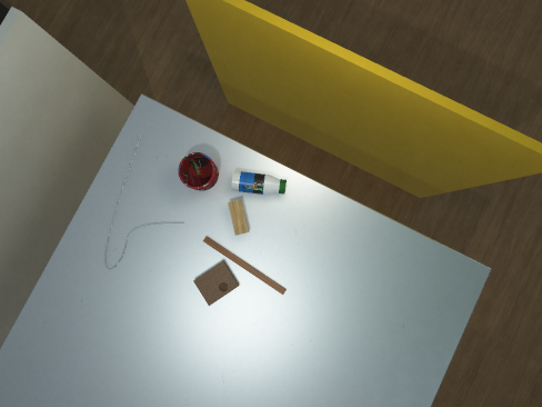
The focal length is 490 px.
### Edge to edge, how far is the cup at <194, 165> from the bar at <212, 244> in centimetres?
9.4 centimeters

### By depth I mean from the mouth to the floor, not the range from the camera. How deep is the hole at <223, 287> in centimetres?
1.0 centimeters

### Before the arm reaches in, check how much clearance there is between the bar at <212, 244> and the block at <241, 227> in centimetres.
3.5 centimeters

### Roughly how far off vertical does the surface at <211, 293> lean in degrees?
90°

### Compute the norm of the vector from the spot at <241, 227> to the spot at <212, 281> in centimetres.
12.5 centimeters

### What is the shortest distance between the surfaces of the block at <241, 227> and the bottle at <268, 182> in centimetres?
1.6 centimeters

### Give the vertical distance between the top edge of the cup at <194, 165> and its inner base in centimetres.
7.3 centimeters

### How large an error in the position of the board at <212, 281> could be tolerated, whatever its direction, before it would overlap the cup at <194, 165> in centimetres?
15.1 centimeters

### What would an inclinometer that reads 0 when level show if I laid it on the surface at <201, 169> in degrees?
0°

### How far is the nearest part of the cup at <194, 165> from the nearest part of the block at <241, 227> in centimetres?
4.8 centimeters

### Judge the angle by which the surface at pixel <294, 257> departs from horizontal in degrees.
0°

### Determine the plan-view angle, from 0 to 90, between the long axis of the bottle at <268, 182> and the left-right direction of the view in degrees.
7°

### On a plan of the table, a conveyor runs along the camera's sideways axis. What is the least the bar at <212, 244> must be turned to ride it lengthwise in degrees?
33°

